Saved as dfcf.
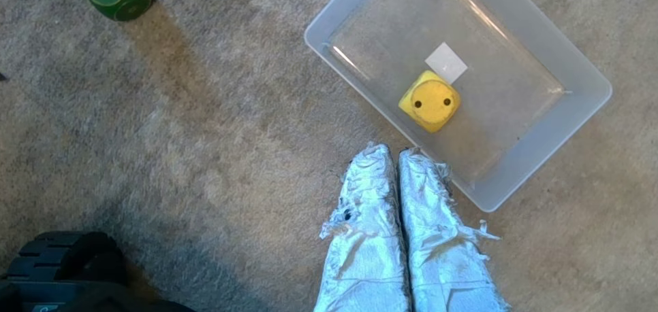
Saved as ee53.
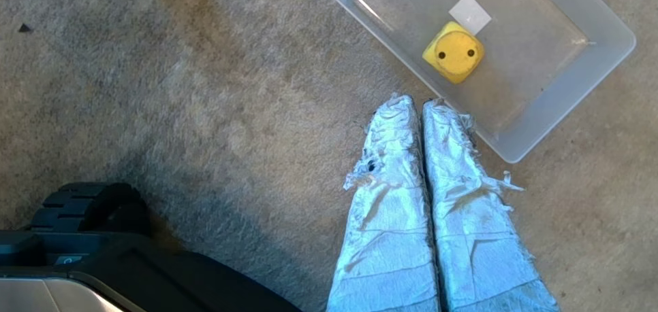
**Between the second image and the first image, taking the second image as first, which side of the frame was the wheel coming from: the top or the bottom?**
the top

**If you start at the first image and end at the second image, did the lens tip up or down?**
down

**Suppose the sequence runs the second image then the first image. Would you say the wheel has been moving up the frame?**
no

